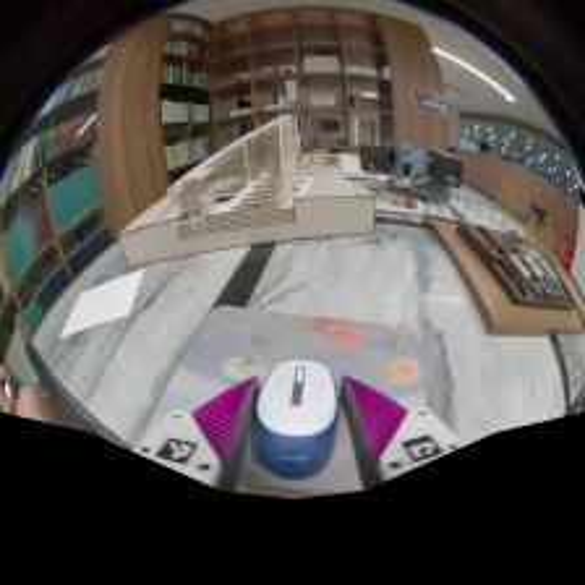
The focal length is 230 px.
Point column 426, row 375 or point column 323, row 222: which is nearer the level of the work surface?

point column 426, row 375

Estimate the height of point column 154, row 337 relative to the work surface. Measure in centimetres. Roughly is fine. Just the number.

0

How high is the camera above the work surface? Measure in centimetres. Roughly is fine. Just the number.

20

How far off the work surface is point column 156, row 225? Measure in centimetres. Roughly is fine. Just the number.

8

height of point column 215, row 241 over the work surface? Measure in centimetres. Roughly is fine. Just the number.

2

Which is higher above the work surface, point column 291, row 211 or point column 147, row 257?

point column 291, row 211

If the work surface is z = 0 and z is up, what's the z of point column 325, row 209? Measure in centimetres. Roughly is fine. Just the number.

6

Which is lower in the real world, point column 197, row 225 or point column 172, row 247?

point column 172, row 247

